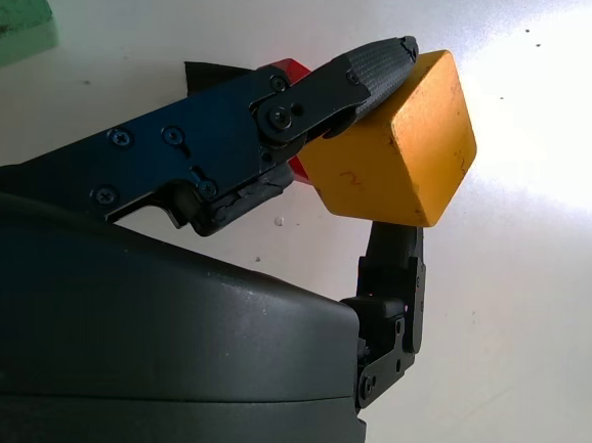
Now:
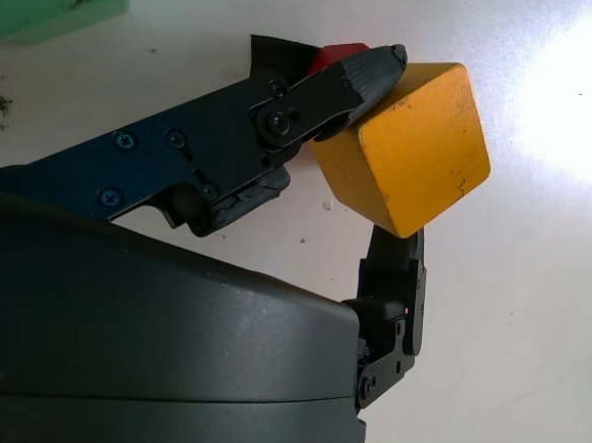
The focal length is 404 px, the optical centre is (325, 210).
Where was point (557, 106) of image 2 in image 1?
[483, 110]
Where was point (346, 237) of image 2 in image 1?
[301, 253]
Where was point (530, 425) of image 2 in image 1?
[509, 424]
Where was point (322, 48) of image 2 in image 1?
[255, 70]
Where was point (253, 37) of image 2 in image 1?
[187, 64]
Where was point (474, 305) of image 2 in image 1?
[436, 308]
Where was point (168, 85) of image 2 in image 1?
[105, 115]
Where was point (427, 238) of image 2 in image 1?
hidden
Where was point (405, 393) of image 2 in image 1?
[381, 407]
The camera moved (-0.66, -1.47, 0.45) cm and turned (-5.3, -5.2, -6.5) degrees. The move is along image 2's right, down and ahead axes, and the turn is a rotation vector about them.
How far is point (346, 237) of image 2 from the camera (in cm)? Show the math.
Match in image 1: (301, 253)
Lens distortion: small
Without the rotation = (301, 253) rotated by (5.3, 5.2, 6.5) degrees = (335, 215)
Shift in y = 215 - 237 = -22 px
Pixels from centre = 215 - 210 = 5 px
Depth = (focal length * move down - pixels from centre * move ahead) / shift = (404 * (-1.47) - 5 * 0.45) / (-22) = (-593.88 - 2.25) / (-22) = -596.13 / (-22) = 27.1 cm
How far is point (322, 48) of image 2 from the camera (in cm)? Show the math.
Match in image 1: (255, 70)
Lens distortion: small
Without the rotation = (255, 70) rotated by (5.3, 5.2, 6.5) degrees = (309, 23)
Shift in y = 23 - 48 = -25 px
Pixels from centre = 23 - 210 = -187 px
Depth = (focal length * move down - pixels from centre * move ahead) / shift = (404 * (-1.47) - (-187) * 0.45) / (-25) = (-593.88 - (-84.15)) / (-25) = -509.73 / (-25) = 20.4 cm
